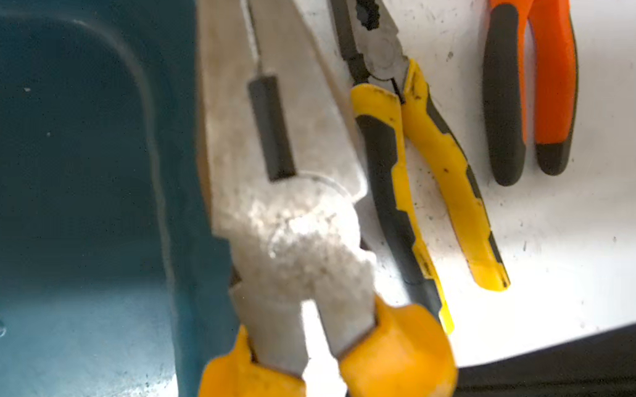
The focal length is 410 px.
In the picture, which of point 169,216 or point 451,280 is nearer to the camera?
point 169,216

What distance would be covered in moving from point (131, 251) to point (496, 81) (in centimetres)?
19.3

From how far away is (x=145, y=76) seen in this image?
0.156 m

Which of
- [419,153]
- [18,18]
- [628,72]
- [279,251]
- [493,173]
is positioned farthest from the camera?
[628,72]

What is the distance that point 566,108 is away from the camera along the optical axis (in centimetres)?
24.2

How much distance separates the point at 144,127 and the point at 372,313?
4.85 inches

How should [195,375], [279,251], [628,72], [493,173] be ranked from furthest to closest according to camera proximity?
[628,72], [493,173], [195,375], [279,251]

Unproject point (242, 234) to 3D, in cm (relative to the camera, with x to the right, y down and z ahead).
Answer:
(-1.3, 0.6, 6.9)

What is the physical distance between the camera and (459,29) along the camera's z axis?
23.2 centimetres

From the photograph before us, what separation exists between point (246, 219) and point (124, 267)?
112 mm

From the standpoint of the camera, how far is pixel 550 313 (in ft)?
0.888

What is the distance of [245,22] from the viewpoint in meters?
0.072

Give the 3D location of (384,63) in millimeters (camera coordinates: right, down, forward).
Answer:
(28, -55, 193)

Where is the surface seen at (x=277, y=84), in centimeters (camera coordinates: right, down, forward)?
(-0.7, -1.8, 7.2)

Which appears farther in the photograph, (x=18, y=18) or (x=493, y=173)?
(x=493, y=173)

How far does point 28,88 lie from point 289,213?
129 mm

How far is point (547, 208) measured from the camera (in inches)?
10.46

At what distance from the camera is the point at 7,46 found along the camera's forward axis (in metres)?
0.136

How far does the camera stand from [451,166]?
21.3 cm

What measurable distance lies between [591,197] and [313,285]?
26.8 centimetres

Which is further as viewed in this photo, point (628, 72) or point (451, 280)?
point (628, 72)

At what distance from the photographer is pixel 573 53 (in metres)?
0.240

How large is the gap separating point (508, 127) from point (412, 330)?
177 mm
